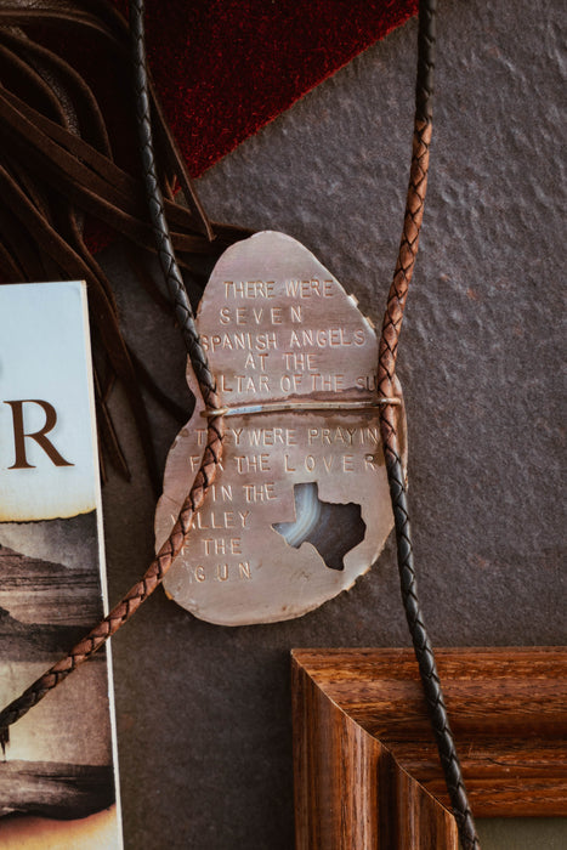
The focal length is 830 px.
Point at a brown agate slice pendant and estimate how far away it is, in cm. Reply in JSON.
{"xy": [279, 442], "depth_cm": 18.2}
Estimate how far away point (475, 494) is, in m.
0.19
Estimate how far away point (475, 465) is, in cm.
18.9
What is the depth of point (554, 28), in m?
0.18
